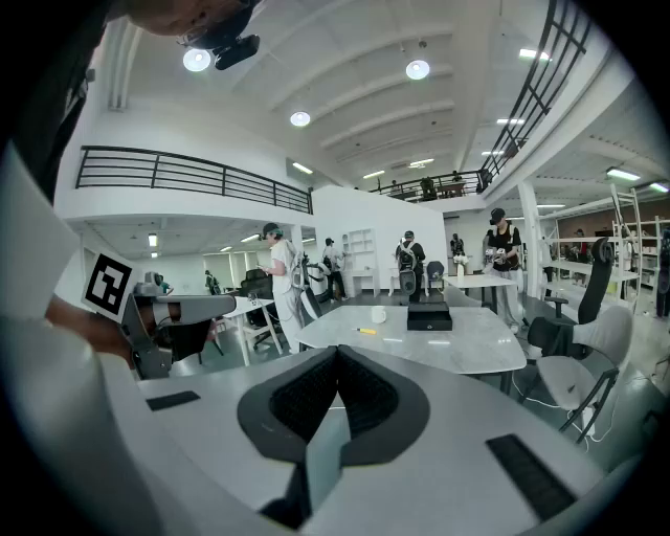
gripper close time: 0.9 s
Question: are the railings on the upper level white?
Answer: No, they're black.

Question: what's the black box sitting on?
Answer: The black box is on the white table in front of the gripper.

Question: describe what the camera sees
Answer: A wide fisheye view of a bright white two-level workspace with tables, chairs and several people standing around, seen past gripper jaws in the foreground.

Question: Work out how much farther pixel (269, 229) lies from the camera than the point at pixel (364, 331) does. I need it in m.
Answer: 0.82 metres

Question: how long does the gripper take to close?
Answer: 0.9 s

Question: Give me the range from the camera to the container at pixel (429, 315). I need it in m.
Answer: 0.84 metres

